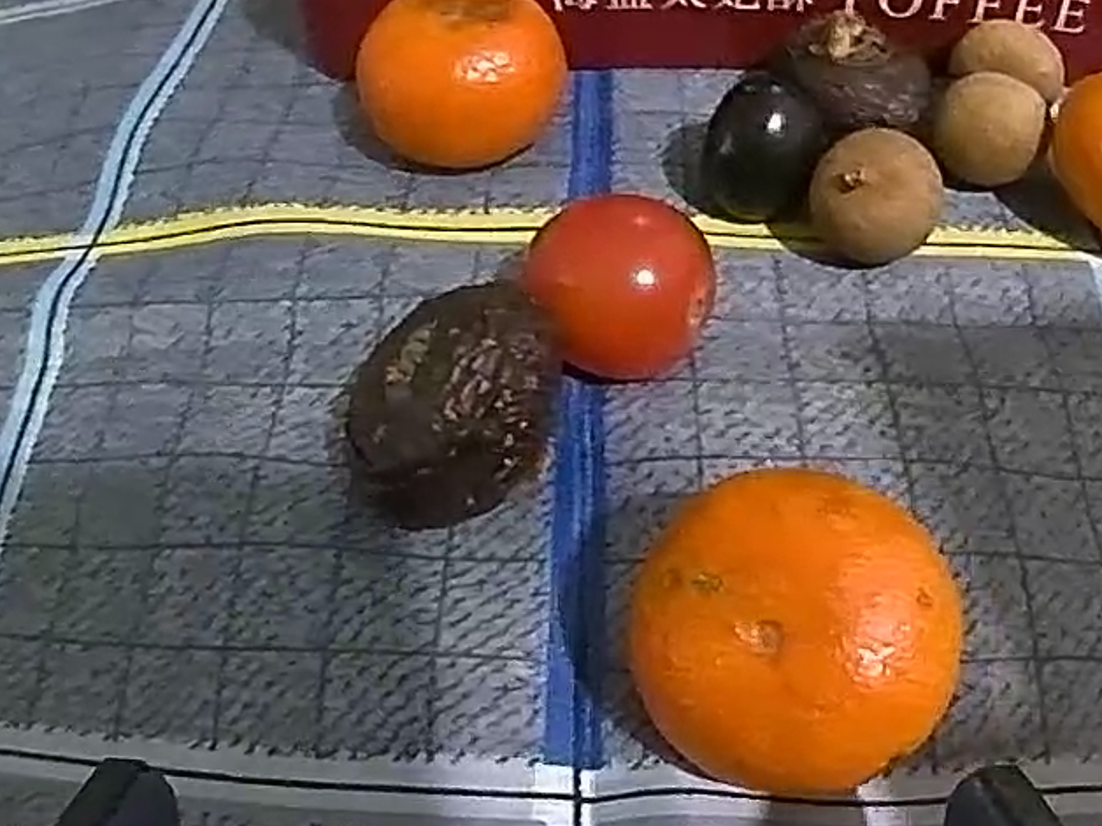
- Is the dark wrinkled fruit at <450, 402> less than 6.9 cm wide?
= yes
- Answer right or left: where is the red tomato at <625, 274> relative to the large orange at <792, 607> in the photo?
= left
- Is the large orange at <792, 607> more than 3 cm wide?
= yes
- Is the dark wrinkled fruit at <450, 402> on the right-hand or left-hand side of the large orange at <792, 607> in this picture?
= left
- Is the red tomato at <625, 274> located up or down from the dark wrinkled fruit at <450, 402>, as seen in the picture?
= up
